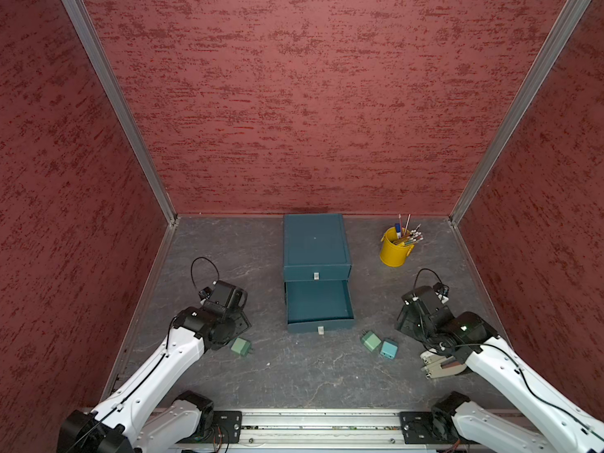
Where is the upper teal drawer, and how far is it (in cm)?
(299, 272), 82.8 cm
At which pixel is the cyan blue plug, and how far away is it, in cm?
(389, 350), 86.7 cm
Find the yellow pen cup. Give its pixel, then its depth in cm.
(393, 255), 103.9 cm
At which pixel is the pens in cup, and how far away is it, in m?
(409, 236), 0.951 m
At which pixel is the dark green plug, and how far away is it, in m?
(240, 346), 0.868 m
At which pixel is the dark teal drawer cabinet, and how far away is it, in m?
(320, 275), 0.831 m
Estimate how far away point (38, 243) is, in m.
0.64
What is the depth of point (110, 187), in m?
0.88
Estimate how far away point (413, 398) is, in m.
0.80
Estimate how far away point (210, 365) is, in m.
0.85
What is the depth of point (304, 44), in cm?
77.8
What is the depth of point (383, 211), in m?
1.26
